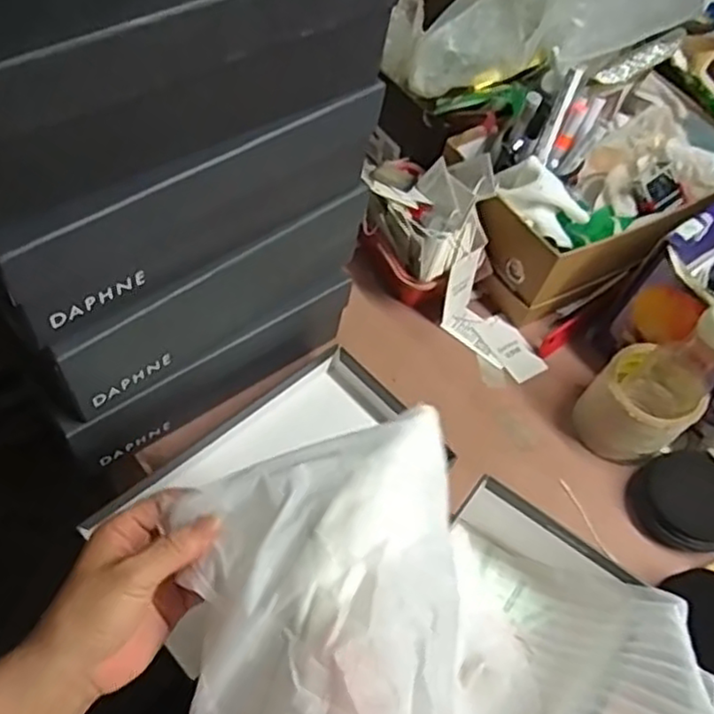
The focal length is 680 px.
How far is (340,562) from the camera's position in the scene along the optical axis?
1.166 feet

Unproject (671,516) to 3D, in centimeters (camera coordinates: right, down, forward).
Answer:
(27.6, 14.5, 63.3)

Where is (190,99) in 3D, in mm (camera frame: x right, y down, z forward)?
(-101, -153, 414)

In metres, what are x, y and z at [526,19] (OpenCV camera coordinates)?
(0.174, -0.354, 0.783)

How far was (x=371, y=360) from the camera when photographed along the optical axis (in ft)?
2.36

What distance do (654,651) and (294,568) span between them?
0.29 meters

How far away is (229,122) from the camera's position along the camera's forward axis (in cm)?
44.3

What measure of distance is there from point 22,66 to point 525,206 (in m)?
0.52

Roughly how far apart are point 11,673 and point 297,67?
39.2cm

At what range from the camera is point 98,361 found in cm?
49.4

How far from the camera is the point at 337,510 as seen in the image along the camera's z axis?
368 millimetres

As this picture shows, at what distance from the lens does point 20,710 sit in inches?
12.43

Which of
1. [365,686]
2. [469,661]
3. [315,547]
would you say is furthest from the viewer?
[469,661]

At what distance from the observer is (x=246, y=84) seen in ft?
1.42

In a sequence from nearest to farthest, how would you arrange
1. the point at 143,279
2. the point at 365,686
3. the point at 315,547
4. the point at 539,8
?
the point at 365,686, the point at 315,547, the point at 143,279, the point at 539,8

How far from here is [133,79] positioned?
380 mm

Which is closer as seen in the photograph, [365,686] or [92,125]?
[365,686]

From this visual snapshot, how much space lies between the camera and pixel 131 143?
40.6 cm

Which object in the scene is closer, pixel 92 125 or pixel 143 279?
pixel 92 125

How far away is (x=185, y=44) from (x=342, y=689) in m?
0.35

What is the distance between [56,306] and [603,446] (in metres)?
0.52

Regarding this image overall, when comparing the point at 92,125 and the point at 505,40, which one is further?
the point at 505,40

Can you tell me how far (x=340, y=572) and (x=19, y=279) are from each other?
0.838ft
